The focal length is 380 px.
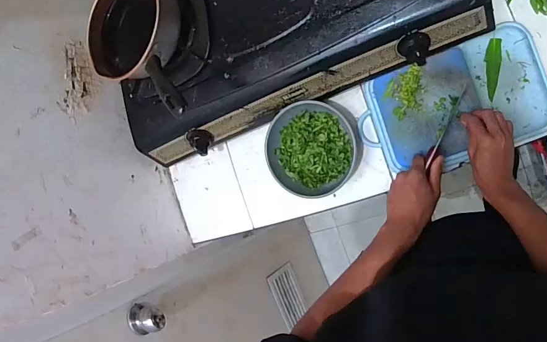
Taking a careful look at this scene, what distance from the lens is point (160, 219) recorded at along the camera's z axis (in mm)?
809

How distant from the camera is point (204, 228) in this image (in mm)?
855

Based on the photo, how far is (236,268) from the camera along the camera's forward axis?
1101mm

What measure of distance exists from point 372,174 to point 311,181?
111 mm

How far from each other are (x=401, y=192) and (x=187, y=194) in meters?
0.495

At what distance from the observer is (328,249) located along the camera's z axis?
1644 mm

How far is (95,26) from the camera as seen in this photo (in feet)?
2.104

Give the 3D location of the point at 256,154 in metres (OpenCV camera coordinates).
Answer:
(-0.034, -0.033, 0.765)

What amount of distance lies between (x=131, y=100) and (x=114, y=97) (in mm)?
59

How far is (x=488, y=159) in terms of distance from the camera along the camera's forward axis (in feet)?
1.613

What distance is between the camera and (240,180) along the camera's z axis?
31.00 inches

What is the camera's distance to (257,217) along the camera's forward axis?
785 millimetres

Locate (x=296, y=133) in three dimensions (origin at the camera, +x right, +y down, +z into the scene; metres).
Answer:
(0.041, -0.066, 0.668)

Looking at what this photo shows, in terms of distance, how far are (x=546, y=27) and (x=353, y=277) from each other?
535mm

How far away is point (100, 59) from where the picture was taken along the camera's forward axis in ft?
2.158

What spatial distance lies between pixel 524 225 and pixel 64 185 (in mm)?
721

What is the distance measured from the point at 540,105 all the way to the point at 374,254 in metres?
0.376

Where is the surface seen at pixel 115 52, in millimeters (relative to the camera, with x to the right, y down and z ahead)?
(-324, -211, 685)
